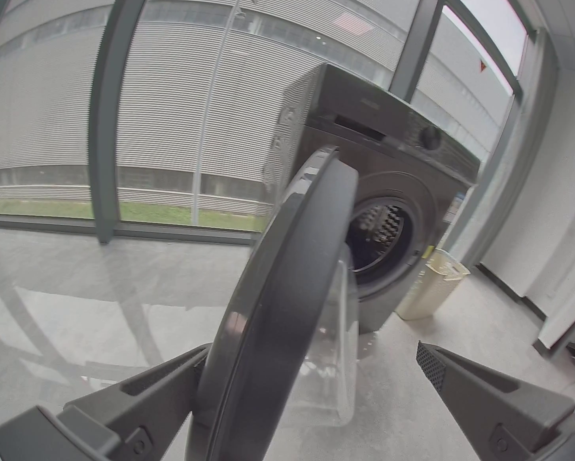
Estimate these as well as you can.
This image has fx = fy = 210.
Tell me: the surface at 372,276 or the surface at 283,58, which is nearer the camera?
The surface at 372,276 is the nearer one.
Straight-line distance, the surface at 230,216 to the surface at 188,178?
That's roughly 32.2 cm.
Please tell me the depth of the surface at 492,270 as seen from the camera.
Approximately 171.8 cm.
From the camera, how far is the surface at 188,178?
Estimated at 107.1 cm.
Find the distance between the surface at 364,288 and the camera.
The camera is 63.3 cm from the surface at 364,288.
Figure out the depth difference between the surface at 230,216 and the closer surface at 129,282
Looks like 45.1 cm.
